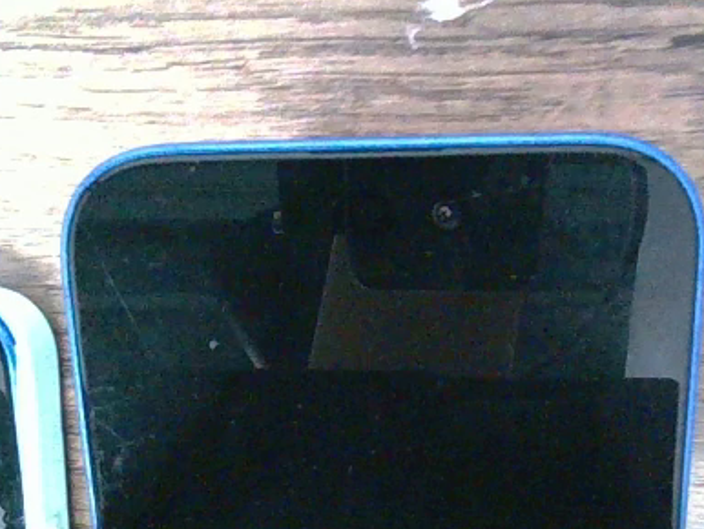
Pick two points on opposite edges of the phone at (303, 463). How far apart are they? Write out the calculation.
Actual span ~ 7.0 cm
Opposite edges: (89, 465), (687, 462)
Span in pixels = sqrt((687 - 89)**2 + (465 - 462)**2) = 598 px
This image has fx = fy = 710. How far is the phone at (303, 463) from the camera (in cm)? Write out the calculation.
Distance from the camera = focal length * actual span / span in pixels = 710 * 7.0 / 598 = 8.3 cm
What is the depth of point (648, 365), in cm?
7.8
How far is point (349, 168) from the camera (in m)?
0.077
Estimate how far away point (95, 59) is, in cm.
13.8
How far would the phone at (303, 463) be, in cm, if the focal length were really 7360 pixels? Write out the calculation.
Distance from the camera = focal length * actual span / span in pixels = 7360 * 7.0 / 598 = 86.2 cm
